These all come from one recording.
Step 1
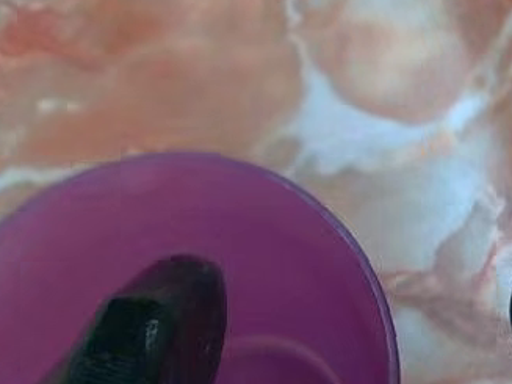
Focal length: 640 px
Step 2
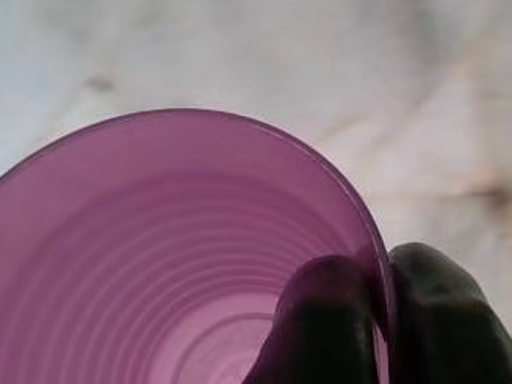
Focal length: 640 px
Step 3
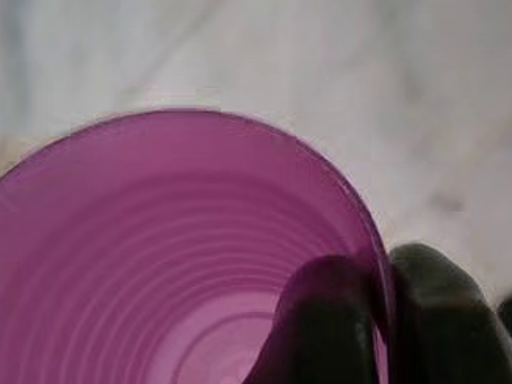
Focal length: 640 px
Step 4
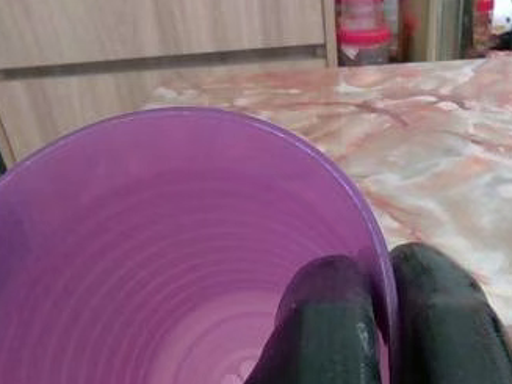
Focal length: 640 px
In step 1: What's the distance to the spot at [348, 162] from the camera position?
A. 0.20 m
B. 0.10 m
A.
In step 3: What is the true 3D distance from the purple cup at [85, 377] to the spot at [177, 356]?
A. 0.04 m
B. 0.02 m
B.
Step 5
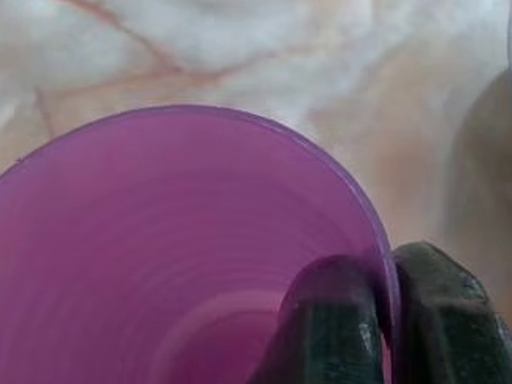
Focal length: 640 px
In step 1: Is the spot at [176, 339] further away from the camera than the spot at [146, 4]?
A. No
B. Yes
A.
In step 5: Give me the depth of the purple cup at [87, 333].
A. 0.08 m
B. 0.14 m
B.
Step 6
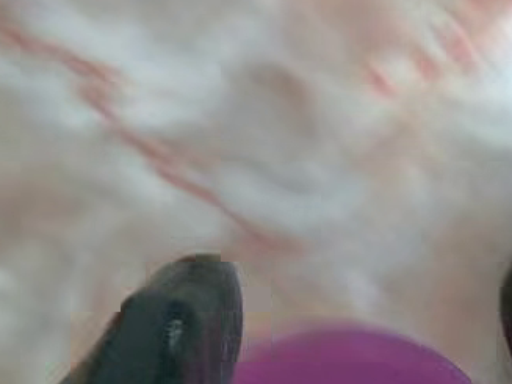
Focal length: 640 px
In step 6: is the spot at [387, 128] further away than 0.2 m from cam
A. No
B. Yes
B.
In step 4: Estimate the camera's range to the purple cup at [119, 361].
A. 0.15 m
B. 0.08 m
A.
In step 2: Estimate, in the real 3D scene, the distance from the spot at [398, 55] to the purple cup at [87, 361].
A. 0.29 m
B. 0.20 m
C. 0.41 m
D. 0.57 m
D.
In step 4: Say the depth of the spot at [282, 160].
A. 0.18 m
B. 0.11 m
B.
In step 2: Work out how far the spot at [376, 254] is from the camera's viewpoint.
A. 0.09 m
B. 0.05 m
A.
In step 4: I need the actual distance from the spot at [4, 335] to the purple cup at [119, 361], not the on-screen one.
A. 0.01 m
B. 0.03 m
B.
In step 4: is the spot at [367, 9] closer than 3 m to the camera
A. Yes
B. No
A.
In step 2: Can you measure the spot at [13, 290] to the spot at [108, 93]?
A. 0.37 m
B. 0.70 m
B.
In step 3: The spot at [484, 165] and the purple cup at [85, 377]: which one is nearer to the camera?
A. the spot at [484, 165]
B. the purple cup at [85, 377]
B.
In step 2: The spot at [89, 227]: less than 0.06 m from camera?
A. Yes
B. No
B.
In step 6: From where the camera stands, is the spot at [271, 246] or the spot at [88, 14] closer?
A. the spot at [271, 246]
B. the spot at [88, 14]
A.
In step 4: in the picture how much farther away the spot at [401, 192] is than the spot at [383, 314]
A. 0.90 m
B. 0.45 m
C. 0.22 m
B.
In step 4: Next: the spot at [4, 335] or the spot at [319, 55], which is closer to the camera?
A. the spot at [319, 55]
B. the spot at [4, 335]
B.
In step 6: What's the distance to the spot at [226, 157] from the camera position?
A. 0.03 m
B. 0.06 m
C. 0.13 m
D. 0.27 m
D.
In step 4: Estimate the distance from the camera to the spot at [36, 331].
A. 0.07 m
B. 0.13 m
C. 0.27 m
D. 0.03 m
B.
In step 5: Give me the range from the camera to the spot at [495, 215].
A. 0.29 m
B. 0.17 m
B.
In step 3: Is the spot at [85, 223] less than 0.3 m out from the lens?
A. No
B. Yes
B.
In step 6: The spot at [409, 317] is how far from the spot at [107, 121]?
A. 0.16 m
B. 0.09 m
A.
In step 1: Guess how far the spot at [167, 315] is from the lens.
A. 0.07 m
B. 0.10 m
A.
